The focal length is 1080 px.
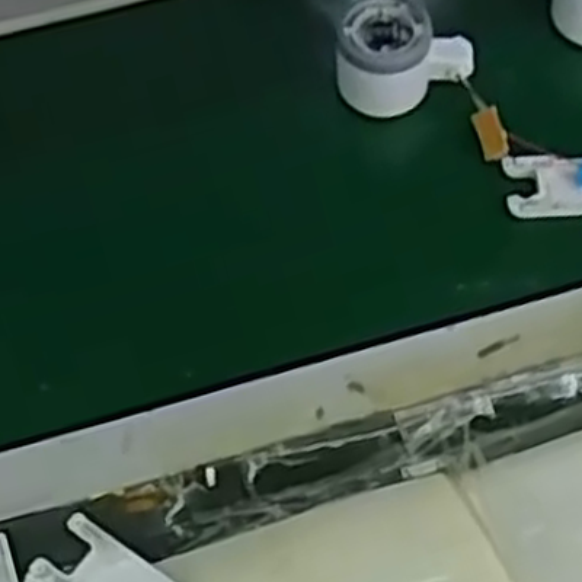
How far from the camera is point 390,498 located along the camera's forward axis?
0.566 metres

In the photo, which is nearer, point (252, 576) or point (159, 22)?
point (252, 576)

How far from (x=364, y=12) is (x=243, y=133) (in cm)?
20.5

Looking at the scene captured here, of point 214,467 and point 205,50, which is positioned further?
point 205,50

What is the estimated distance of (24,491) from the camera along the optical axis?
58.6 cm

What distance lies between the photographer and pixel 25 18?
84.9cm

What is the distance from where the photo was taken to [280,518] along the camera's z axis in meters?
0.565

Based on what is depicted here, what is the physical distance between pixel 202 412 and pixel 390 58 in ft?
0.802

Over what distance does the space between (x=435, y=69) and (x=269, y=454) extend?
27.2 centimetres

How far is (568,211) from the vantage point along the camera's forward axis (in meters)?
0.660

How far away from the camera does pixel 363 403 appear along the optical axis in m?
0.602

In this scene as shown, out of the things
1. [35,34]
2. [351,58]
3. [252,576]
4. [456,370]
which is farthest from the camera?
[35,34]

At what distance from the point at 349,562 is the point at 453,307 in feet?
0.579

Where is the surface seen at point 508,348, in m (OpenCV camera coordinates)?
(0.125, 0.033, 0.613)

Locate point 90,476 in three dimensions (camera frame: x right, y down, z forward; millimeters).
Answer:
(-109, 101, 586)

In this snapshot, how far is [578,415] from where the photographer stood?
0.586 m

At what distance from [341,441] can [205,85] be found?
388 millimetres

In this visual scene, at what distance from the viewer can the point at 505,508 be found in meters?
0.557

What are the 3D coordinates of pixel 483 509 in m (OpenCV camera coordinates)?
(0.102, 0.115, 0.557)

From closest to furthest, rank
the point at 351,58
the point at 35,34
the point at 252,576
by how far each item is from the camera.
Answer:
the point at 252,576 < the point at 351,58 < the point at 35,34

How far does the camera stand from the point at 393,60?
668 mm

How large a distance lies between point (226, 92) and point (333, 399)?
361 millimetres

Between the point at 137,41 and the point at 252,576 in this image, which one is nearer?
the point at 252,576
